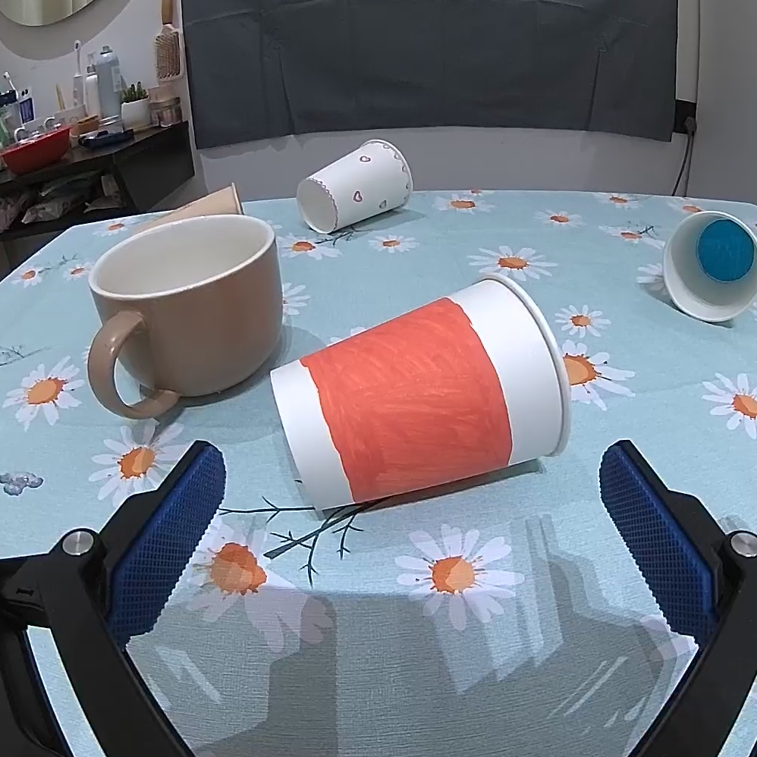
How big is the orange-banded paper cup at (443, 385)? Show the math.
Actual size: about 9.1 cm
Edge pixels: (283, 430), (560, 353)
Size in pixels = sqrt((560 - 283)^2 + (430 - 353)^2) = 288 px
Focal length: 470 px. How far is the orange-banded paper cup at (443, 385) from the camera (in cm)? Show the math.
Depth = focal length * actual size / size in pixels = 470 * 9.1 / 288 = 14.9 cm
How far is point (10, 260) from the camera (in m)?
0.935
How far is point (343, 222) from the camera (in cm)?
40.1
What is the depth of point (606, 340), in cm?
25.9
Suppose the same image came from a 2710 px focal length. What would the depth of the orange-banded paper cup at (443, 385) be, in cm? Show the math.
Depth = focal length * actual size / size in pixels = 2710 * 9.1 / 288 = 85.6 cm
